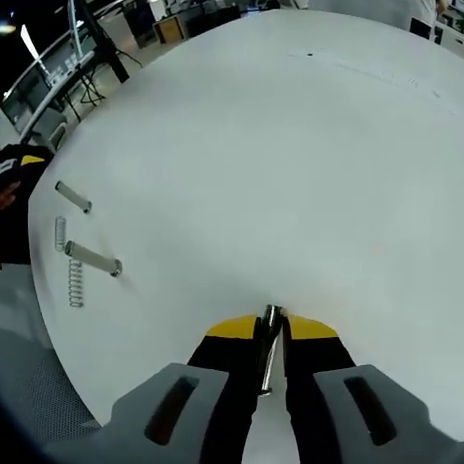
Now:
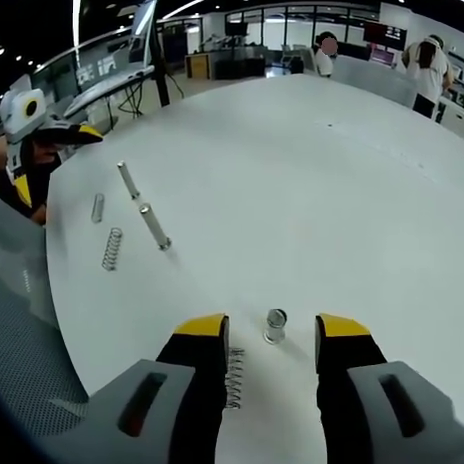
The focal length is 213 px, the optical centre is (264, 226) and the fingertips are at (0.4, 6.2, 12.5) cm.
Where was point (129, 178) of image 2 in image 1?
[74, 195]
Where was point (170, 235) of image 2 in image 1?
[120, 257]
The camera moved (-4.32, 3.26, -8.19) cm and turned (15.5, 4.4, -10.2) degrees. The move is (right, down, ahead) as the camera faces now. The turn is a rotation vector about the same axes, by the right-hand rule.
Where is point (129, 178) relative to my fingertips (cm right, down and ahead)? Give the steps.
Same point in image 1: (74, 195)
Lens distortion: too large to triangulate
Depth ≈ 24.2 cm
Right of the camera ≈ -18.3 cm
Down from the camera ≈ -6.5 cm
From the fingertips = (right, down, depth) - fingertips = (-18.3, -6.5, 24.2) - (0.4, 6.2, 12.5) = (-18.7, -12.7, 11.7) cm
If I closed now, would that point be between the fingertips? no
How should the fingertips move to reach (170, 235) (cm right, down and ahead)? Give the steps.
Same point in image 1: (120, 257)
Lens distortion: too large to triangulate
Depth ≈ 22.5 cm
Right of the camera ≈ -10.7 cm
Down from the camera ≈ 1.0 cm
From the fingertips = (right, down, depth) - fingertips = (-10.7, 1.0, 22.5) - (0.4, 6.2, 12.5) = (-11.1, -5.2, 10.0) cm
If I closed now, would that point be between the fingertips? no
